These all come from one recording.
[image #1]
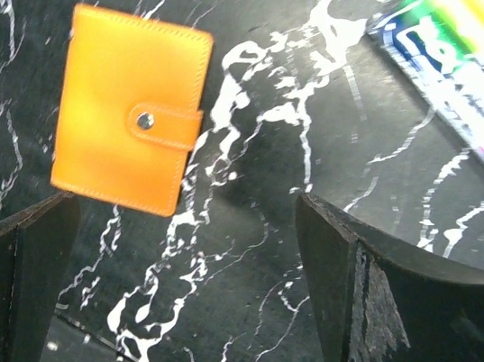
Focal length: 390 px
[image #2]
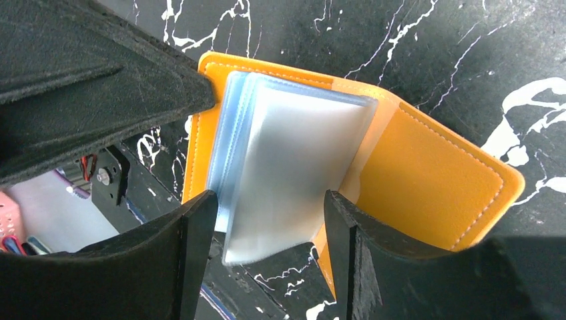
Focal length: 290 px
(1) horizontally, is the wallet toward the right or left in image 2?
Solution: right
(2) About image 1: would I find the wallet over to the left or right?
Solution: left
